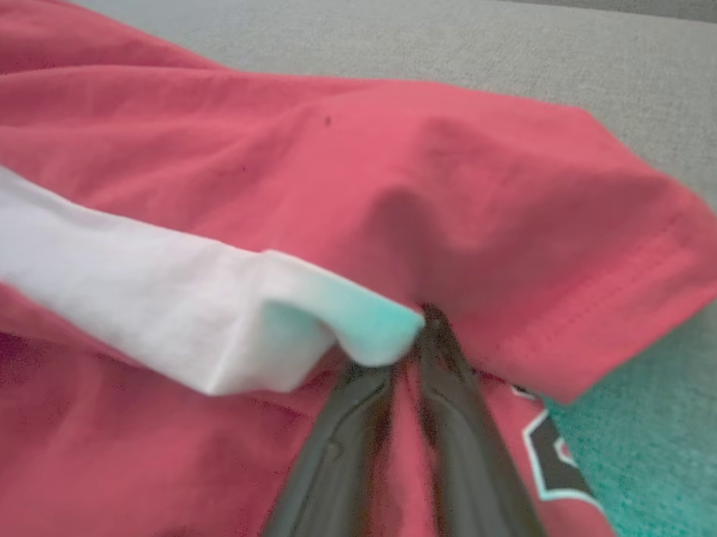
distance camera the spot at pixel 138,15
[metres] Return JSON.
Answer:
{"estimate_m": 0.339}
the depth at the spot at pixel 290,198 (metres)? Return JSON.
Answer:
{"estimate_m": 0.096}
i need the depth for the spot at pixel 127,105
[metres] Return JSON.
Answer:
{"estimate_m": 0.141}
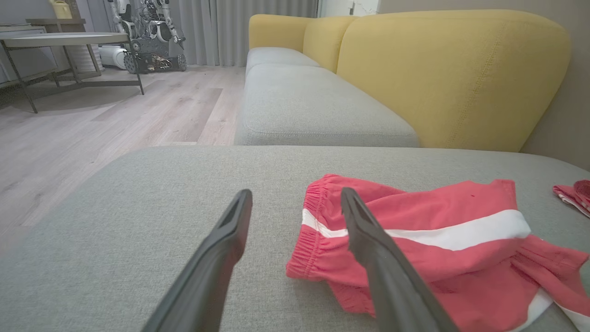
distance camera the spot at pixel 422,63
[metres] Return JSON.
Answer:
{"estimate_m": 0.738}
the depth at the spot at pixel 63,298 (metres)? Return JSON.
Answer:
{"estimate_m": 0.186}
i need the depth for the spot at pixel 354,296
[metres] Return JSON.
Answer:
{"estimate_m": 0.175}
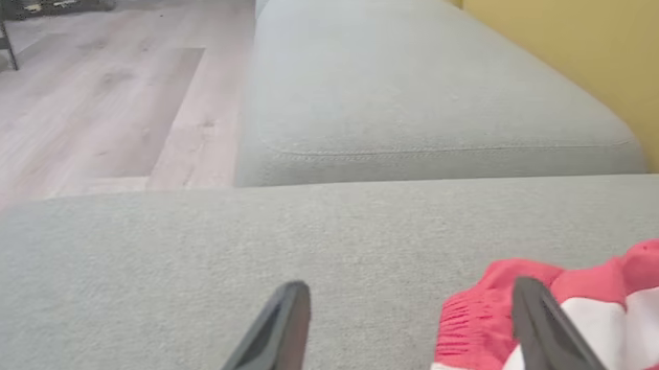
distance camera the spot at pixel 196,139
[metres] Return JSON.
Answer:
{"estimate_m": 1.526}
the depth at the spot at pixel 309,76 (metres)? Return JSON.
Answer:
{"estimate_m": 0.803}
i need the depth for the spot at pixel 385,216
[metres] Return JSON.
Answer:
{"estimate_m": 0.410}
